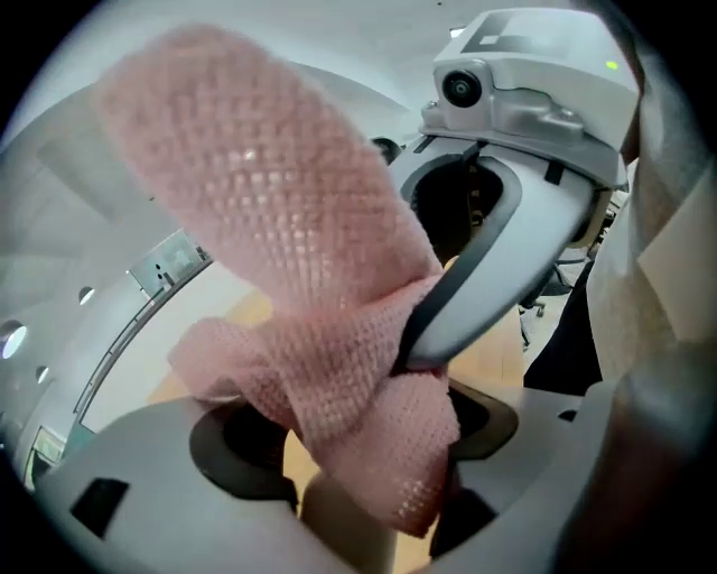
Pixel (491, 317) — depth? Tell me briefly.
53 mm.
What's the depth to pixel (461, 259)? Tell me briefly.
Pixel (461, 259) sits about 63 mm away.
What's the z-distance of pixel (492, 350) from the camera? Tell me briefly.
Estimated at 247 mm.
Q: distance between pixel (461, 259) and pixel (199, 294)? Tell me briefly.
I get 907 mm.
